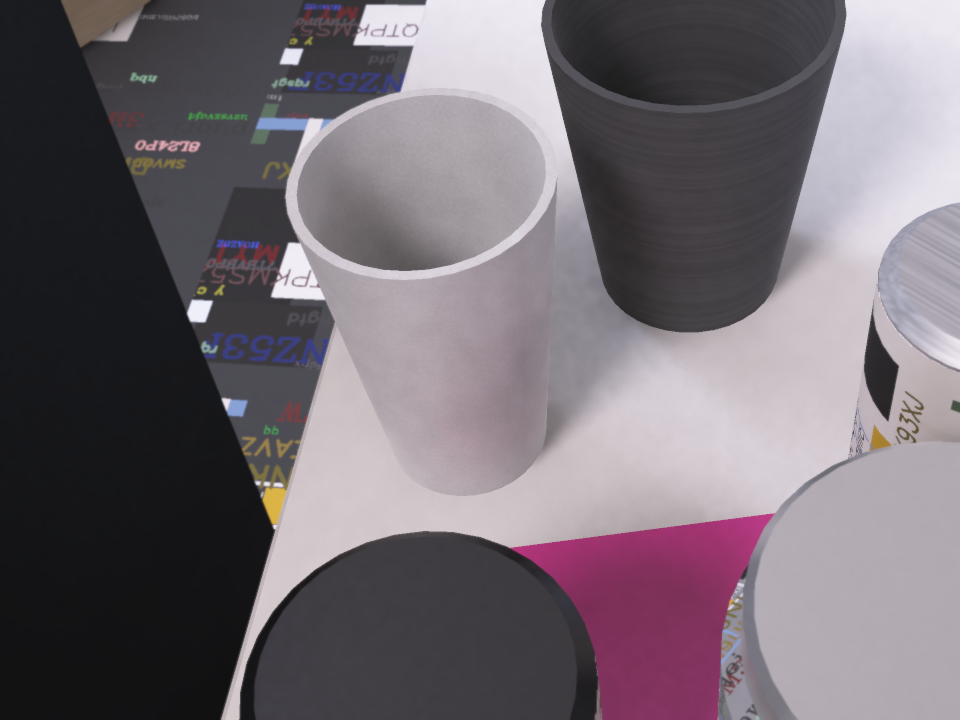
### How far off is the point at x=567, y=29 from whoever took this picture? Use centimetres. Leave out the unit.
44.1

### Compare the depth of the point at x=381, y=149 and the point at x=817, y=300. Which is farther?
point at x=817, y=300

### What's the camera depth reading for the cup seen at x=446, y=324? Use centimetres. Leave out the unit.
37.3

### Checking: how far is the point at x=234, y=691 from my camera right now? Use centimetres. Leave out the unit.
41.6

### the depth at the point at x=659, y=640? Use centimetres. Leave out the unit.
41.0

### Estimate the true distance between the cup seen at x=446, y=324 and the point at x=659, y=640. Use centimetres. Leave out the unit.
11.4

### What's the camera depth reading for the point at x=415, y=536? Use centimetres. Leave out the unit.
31.2

